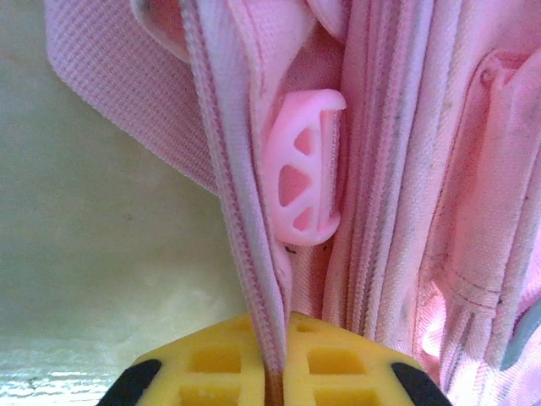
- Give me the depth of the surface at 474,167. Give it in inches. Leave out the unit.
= 3.4
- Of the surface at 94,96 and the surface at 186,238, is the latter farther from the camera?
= yes
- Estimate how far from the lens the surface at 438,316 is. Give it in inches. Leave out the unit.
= 4.1
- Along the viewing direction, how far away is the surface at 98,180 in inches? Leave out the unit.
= 3.3
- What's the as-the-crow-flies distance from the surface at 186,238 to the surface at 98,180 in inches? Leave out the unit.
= 1.2
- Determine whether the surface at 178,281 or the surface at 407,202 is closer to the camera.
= surface at 407,202
